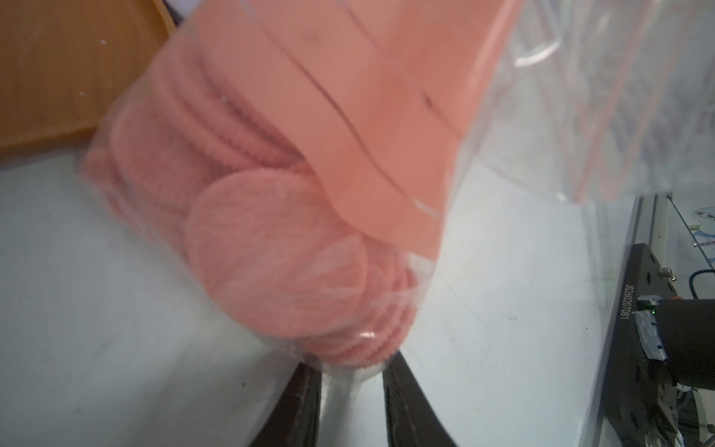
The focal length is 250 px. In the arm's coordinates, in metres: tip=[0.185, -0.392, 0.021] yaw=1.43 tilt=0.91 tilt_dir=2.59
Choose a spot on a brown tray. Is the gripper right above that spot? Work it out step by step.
Brown tray: at (78, 48)
Going straight down, the gripper lands at: (342, 355)
Offset right in the image ~ -0.105 m
Offset up in the image ~ 0.096 m
Image right, in the arm's axes = (cos(yaw), sin(yaw)) = (cos(1.43), sin(1.43)) = (0.140, 0.990)
Image up, in the arm's axes = (-sin(yaw), cos(yaw)) = (-0.990, 0.140)
Move = offset right * image right + offset up * image up = -0.105 * (0.140, 0.990) + 0.096 * (-0.990, 0.140) = (-0.110, -0.091) m
New position = tip + move = (0.185, -0.392) + (-0.110, -0.091) = (0.075, -0.483) m
Distance to move = sqrt((-0.110)**2 + (-0.091)**2) = 0.143 m
Lined up (within 0.02 m)? 0.143 >= 0.02, so no
